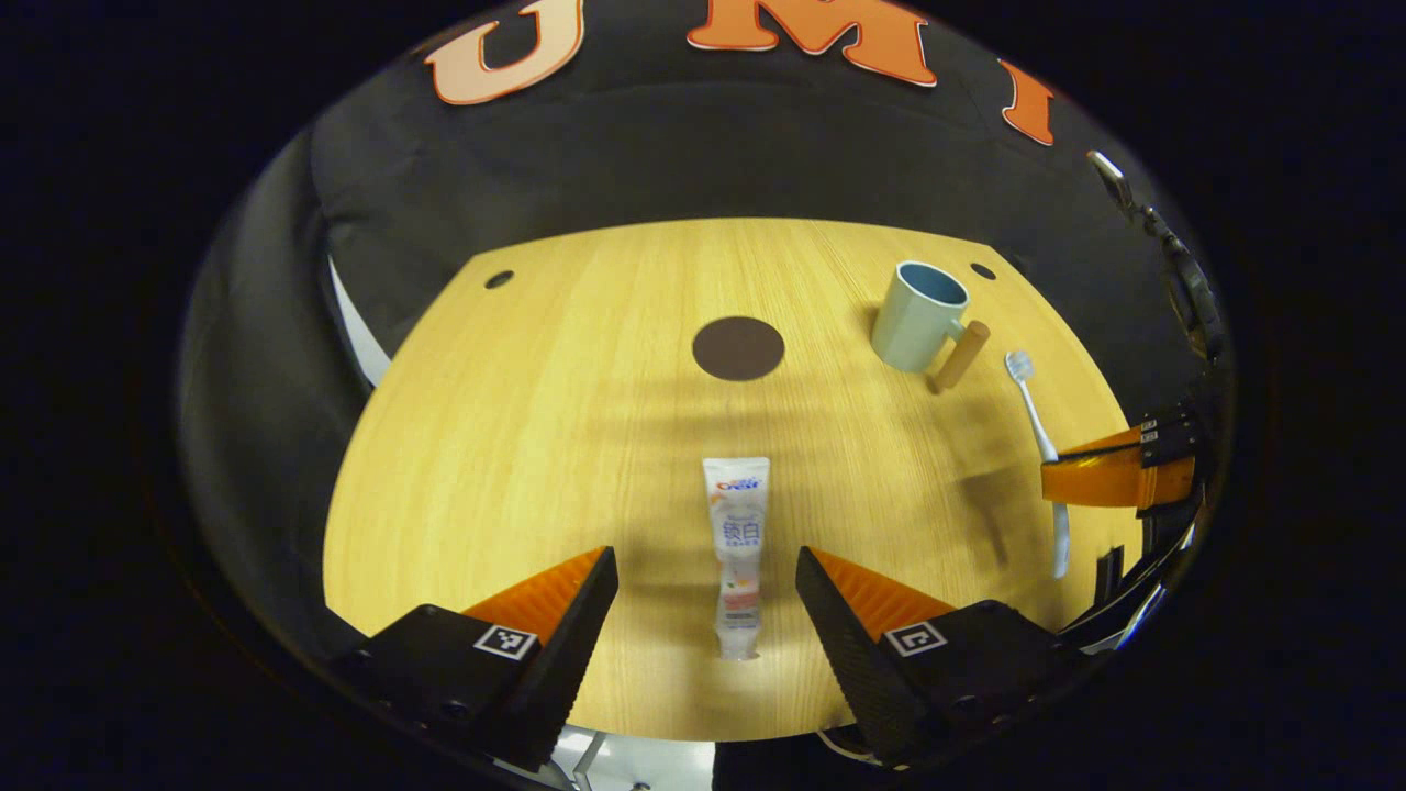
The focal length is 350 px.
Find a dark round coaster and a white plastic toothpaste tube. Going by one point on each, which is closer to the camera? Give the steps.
Dark round coaster: at (739, 347), depth ≈ 31.9 cm
White plastic toothpaste tube: at (739, 616), depth ≈ 17.5 cm
Comparison: 17.5 < 31.9
Closer to the camera: white plastic toothpaste tube
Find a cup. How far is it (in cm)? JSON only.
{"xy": [925, 300], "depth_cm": 22.4}
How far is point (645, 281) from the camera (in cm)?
39.9
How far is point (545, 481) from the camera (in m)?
0.249
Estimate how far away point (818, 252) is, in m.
0.427
